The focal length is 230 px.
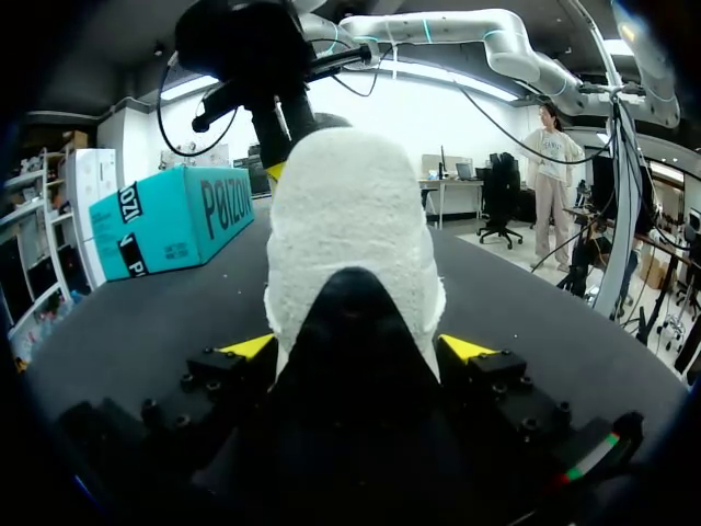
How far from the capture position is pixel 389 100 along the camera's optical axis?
2728 mm

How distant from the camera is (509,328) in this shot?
13.8 centimetres

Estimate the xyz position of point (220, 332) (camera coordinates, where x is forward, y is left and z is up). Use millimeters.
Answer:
(157, 108, -60)

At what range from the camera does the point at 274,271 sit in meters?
0.082

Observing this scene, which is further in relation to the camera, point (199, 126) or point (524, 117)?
point (524, 117)

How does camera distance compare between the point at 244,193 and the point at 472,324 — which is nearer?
the point at 472,324

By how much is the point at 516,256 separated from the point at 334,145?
8.773 feet

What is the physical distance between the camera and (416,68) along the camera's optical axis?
2.350 m

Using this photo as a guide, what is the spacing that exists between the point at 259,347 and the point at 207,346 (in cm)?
9.4

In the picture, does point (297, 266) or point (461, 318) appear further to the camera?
point (461, 318)

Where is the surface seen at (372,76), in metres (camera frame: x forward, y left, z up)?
(2.566, -0.265, 2.623)

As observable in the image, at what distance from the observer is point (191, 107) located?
215.7 centimetres

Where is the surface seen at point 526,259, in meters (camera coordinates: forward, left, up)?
(1.994, -1.855, -0.012)

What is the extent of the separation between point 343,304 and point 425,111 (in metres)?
3.733

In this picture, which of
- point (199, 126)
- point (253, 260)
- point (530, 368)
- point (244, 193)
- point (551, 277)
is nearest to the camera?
point (530, 368)

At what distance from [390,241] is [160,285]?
1.105ft

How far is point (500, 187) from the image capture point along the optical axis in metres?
2.023

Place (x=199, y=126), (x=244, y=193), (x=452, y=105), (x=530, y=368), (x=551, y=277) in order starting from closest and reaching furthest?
1. (x=530, y=368)
2. (x=199, y=126)
3. (x=244, y=193)
4. (x=551, y=277)
5. (x=452, y=105)

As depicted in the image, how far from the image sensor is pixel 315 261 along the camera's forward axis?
0.250ft

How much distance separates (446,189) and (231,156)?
3089mm

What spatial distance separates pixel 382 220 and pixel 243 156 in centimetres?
312.9

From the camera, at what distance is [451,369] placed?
0.275ft

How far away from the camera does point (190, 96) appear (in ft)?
6.814
